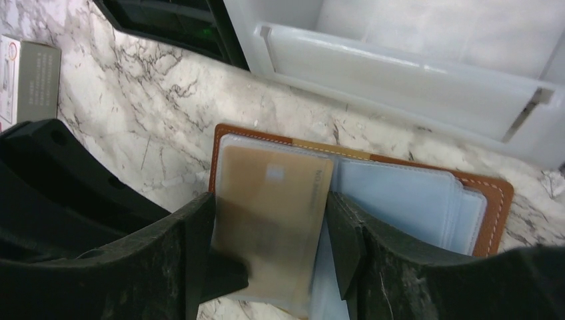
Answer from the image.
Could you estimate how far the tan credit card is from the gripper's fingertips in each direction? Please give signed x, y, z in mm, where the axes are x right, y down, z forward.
0, -8, -6
